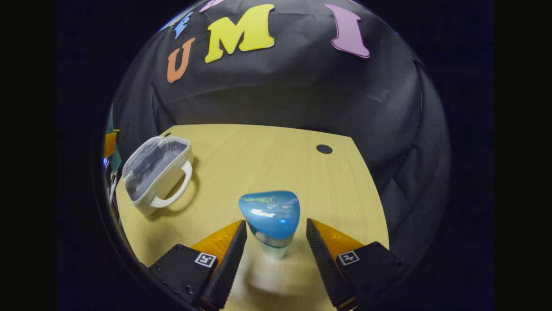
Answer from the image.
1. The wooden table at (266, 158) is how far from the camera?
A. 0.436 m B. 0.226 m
A
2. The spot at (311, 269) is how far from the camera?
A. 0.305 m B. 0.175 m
B
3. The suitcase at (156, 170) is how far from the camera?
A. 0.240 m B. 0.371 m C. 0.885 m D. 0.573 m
B
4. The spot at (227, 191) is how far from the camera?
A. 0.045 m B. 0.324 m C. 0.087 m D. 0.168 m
B
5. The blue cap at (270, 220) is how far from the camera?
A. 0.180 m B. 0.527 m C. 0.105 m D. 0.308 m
C
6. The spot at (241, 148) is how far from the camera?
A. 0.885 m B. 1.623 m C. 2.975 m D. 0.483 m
D
